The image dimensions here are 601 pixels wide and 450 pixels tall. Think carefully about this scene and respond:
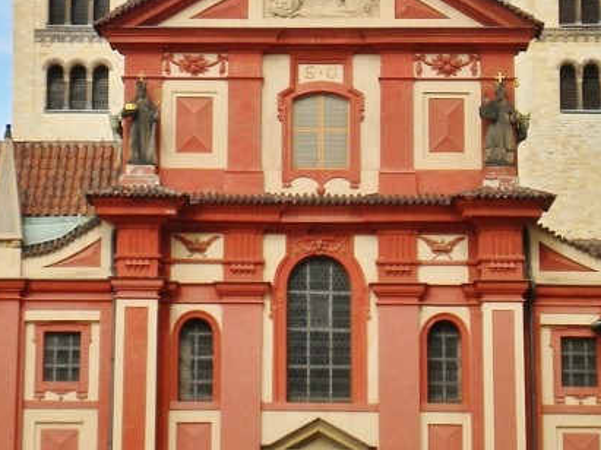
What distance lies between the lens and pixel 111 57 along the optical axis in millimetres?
66082

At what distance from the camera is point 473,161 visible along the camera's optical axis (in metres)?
39.0

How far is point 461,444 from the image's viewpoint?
37.9m

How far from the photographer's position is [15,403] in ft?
125

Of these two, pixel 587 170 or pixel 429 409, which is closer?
pixel 429 409

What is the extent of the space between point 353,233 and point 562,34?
2811 cm

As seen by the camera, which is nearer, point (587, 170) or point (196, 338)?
point (196, 338)

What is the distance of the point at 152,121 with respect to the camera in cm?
3871

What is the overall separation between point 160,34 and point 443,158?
5952 mm

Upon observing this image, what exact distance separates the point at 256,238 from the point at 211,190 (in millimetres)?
1286

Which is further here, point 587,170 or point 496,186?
point 587,170

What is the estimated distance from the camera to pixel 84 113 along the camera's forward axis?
66.1m

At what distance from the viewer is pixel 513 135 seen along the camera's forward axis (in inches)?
1526

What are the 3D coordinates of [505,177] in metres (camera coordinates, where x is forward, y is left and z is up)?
(38.59, -3.88, 0.90)

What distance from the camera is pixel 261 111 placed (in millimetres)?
39154

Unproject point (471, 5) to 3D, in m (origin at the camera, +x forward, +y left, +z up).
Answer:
(39.14, -3.30, 4.24)

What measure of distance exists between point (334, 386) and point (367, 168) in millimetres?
4207

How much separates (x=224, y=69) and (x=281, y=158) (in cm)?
205

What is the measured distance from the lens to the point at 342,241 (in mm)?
38665

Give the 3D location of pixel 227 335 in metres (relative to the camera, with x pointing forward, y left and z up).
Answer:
(38.24, 1.37, -2.06)

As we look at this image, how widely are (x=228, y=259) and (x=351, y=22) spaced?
17.0 feet
